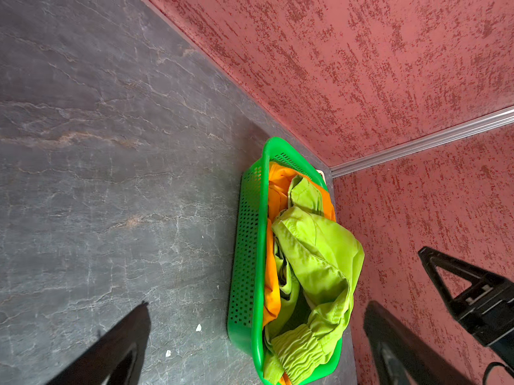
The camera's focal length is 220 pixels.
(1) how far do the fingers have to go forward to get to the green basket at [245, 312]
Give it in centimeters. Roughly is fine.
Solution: Around 15cm.
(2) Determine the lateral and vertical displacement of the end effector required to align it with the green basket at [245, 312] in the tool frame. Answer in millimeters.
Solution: Left 15mm, down 202mm.
